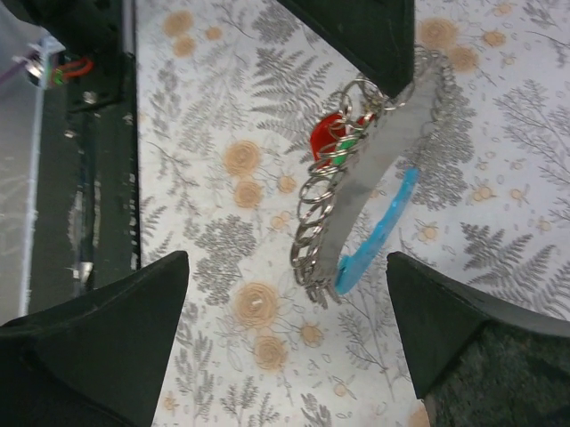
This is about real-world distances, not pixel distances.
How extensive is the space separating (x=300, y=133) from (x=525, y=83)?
21.5 cm

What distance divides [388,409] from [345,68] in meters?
0.32

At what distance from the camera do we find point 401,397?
0.876ft

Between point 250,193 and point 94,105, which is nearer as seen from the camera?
point 250,193

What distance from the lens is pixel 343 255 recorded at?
0.31 meters

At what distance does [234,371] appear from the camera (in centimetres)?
29.6

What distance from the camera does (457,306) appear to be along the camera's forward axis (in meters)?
0.09

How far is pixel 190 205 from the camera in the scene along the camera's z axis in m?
0.35

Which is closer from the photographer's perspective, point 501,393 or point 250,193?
point 501,393

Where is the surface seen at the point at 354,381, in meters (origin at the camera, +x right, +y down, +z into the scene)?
(0.052, 0.131, 0.276)

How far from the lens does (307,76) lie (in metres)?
0.37

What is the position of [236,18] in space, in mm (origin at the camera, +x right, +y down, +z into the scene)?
(-62, -240, 416)

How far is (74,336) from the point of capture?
7.2 cm

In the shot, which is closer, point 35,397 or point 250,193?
point 35,397

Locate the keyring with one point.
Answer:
(378, 170)

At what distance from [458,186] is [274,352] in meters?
0.21

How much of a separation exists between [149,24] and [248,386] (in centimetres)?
44.1

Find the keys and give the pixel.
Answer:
(331, 138)

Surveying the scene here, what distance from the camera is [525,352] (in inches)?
2.46
